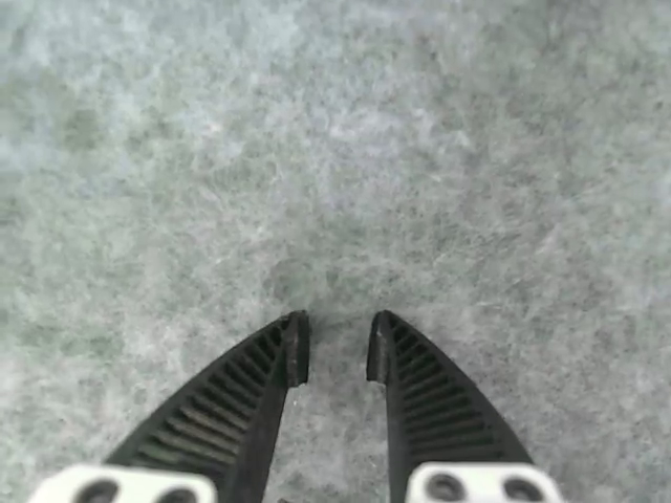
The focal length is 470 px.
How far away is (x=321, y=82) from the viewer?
110mm

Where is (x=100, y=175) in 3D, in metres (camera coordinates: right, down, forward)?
(-0.056, -0.018, 0.109)

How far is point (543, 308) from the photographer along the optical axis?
0.126m

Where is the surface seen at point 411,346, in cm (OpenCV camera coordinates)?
(1.6, 2.3, 11.4)

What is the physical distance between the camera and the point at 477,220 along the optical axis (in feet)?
0.393

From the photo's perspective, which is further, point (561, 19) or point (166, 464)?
point (561, 19)

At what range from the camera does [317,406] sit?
125 millimetres

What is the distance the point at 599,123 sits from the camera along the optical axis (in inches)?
4.65

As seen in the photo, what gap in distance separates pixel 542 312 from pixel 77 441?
4.92 inches

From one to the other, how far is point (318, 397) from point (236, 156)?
0.213ft

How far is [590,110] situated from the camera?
0.385 ft

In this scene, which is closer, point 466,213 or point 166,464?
point 166,464

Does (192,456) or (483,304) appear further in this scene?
(483,304)

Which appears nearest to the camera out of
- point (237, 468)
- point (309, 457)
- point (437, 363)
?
point (237, 468)

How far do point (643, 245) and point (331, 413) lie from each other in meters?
0.093

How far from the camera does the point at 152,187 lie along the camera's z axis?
4.35 inches

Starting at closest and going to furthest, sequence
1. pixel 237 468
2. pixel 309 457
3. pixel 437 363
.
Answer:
pixel 237 468
pixel 437 363
pixel 309 457

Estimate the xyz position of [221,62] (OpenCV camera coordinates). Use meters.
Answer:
(-0.028, -0.043, 0.107)

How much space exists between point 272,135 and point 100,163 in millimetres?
40

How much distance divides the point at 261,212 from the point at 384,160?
3.2 centimetres

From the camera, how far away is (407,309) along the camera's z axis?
0.122 m

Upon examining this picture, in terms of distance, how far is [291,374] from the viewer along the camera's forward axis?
0.349ft

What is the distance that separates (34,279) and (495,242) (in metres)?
0.113
